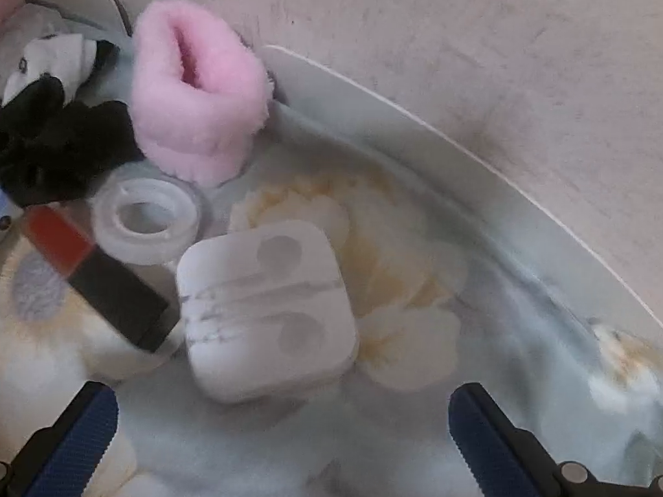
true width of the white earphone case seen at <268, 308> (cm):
5.8
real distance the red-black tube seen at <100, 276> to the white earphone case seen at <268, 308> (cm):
6.2
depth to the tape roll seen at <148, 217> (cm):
14.9
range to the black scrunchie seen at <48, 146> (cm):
12.9
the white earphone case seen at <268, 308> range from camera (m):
0.138
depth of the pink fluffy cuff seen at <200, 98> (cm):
12.0
